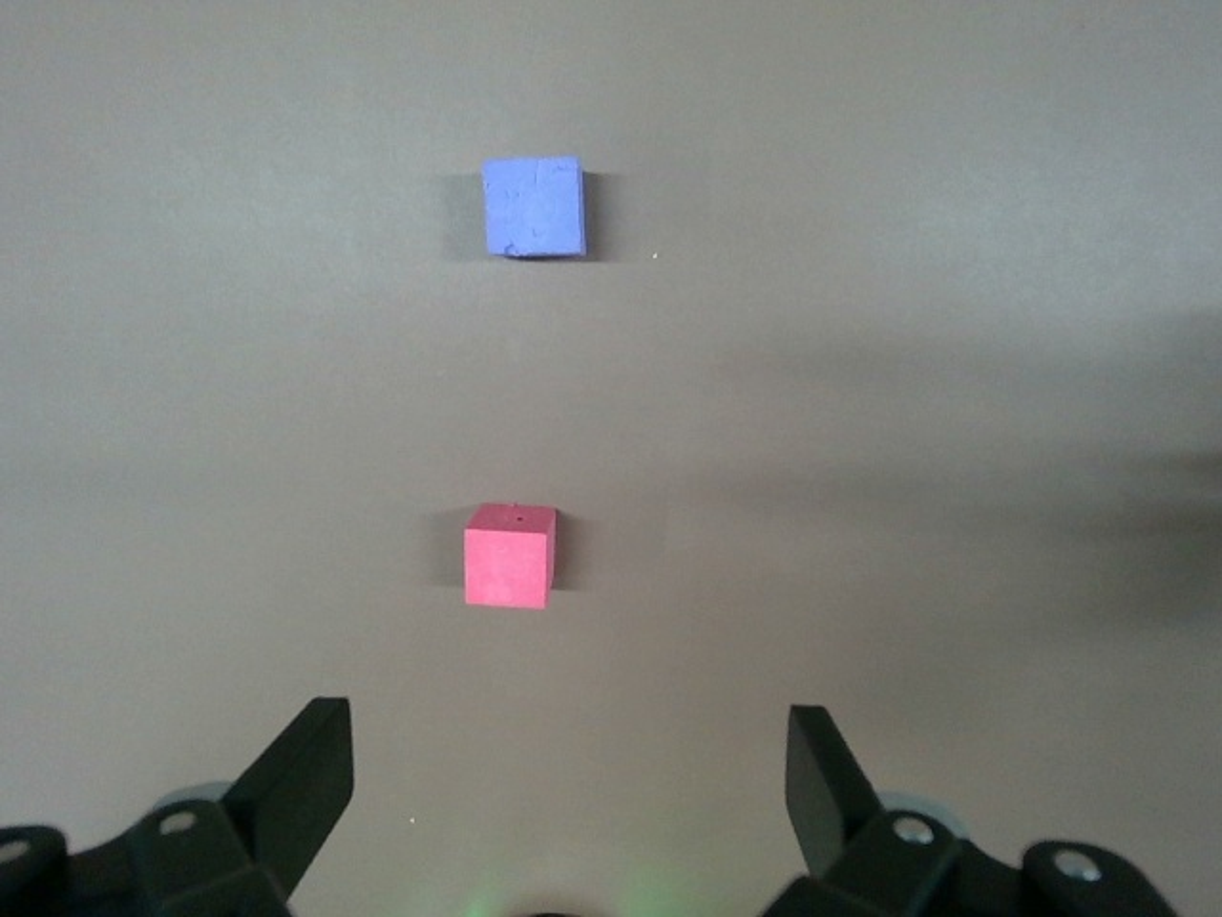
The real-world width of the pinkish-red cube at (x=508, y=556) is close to 6.5 cm.
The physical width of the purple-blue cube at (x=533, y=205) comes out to 6.5 cm.
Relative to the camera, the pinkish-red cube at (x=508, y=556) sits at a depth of 53.6 cm.
